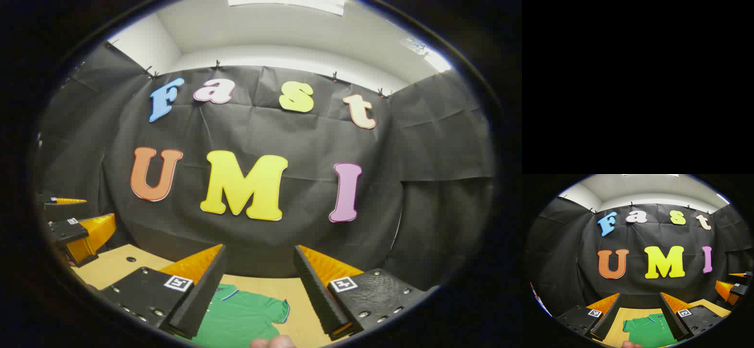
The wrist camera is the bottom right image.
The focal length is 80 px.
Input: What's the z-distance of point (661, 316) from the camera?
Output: It's 436 millimetres away.
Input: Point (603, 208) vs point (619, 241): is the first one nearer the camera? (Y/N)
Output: N
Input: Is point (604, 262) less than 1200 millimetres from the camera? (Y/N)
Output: Y
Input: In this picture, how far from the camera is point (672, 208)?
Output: The depth is 728 millimetres.
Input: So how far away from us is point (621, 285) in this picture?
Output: About 630 millimetres from the camera.
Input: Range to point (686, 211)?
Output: I'd estimate 679 millimetres.
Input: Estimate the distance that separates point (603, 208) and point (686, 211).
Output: 1236 millimetres
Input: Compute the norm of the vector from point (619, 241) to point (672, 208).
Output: Best guess: 879 millimetres.
